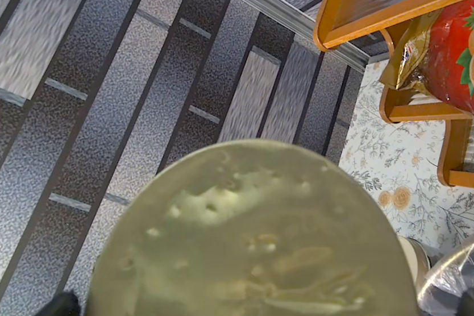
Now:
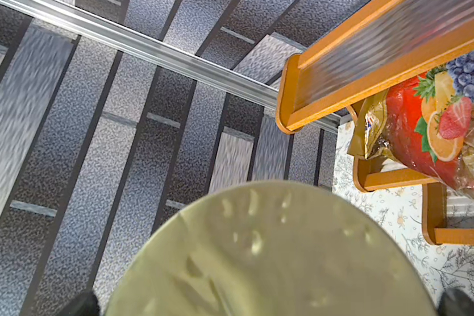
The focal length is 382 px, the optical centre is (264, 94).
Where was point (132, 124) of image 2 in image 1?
[165, 27]
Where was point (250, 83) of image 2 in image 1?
[285, 6]
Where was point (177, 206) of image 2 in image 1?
[198, 113]
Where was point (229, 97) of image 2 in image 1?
[262, 17]
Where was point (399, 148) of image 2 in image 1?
[435, 79]
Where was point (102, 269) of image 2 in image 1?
[124, 156]
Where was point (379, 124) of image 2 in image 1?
[418, 55]
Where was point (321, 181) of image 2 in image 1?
[340, 116]
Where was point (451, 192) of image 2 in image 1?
[473, 140]
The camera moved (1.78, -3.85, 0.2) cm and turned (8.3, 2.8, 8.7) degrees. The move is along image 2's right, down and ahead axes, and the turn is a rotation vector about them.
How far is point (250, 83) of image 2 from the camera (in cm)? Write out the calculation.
In image 1: (285, 6)
Lens distortion: small, but non-square pixels can throw off triangulation
Estimated depth ≈ 91.3 cm
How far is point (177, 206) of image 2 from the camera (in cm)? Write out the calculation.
In image 1: (198, 113)
Lens distortion: small, but non-square pixels can throw off triangulation
Estimated depth ≈ 77.7 cm
